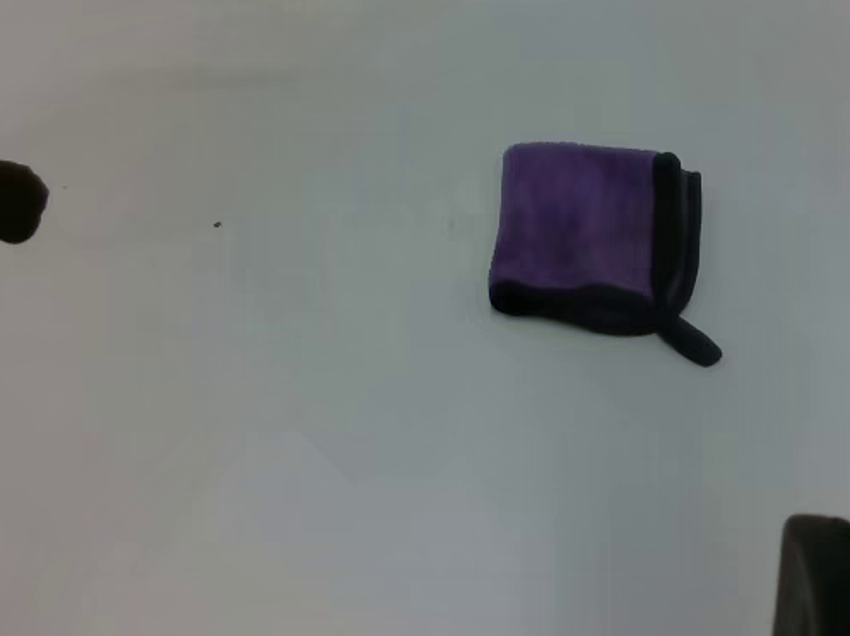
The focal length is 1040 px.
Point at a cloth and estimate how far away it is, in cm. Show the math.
Pixel: (590, 238)
Endpoints: (497, 237), (699, 261)
Apparent size = sqrt((699 - 497)^2 + (261 - 237)^2) = 203 px
Actual size ≈ 11.1 cm
Distance = focal length * actual size / apparent size = 1040 * 11.1 / 203 = 56.9 cm
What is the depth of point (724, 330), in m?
0.557
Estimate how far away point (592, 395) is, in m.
0.535
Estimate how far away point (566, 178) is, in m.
0.586
